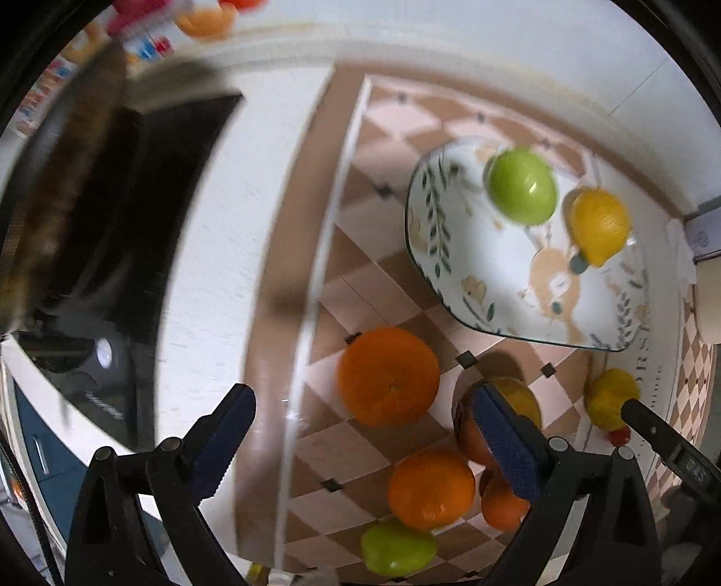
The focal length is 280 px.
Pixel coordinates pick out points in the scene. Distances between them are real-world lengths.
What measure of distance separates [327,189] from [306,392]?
0.157 metres

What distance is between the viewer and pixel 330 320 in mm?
198

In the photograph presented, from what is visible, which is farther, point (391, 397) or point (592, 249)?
point (592, 249)

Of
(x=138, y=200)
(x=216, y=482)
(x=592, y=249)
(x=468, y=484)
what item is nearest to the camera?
(x=216, y=482)

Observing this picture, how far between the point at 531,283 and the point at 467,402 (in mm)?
108

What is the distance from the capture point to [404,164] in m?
0.210

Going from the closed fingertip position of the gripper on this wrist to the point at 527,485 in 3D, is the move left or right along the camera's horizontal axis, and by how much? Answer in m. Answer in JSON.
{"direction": "right", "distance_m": 0.049}

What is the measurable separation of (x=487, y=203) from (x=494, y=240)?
0.033 metres

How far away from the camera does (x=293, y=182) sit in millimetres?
208

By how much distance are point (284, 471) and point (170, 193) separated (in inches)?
10.76

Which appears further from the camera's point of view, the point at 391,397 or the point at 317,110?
the point at 317,110

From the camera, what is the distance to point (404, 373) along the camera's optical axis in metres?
0.151

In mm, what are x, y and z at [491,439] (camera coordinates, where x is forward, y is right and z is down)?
(86, 48, 49)

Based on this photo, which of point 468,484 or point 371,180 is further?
point 371,180

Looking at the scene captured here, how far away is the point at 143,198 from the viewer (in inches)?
8.02

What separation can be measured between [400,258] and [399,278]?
15 mm

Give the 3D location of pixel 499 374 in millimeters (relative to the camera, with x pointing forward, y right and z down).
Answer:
(195, 107, 54)

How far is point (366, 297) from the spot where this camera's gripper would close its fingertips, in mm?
80

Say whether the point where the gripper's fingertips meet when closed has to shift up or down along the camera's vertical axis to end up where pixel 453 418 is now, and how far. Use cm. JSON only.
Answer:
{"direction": "down", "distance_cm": 5.0}

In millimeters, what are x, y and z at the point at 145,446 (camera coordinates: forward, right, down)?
(183, -214, 138)

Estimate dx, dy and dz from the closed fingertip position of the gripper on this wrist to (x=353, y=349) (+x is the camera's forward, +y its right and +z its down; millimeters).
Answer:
(30, -5, -9)

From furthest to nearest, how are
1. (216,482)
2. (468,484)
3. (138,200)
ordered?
(138,200) → (468,484) → (216,482)

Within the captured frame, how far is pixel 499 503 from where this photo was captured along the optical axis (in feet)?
0.478

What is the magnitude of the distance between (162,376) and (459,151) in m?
0.317

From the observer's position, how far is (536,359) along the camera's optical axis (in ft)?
0.641

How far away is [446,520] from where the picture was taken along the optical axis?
0.138 m

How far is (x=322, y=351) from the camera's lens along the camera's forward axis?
0.643 feet
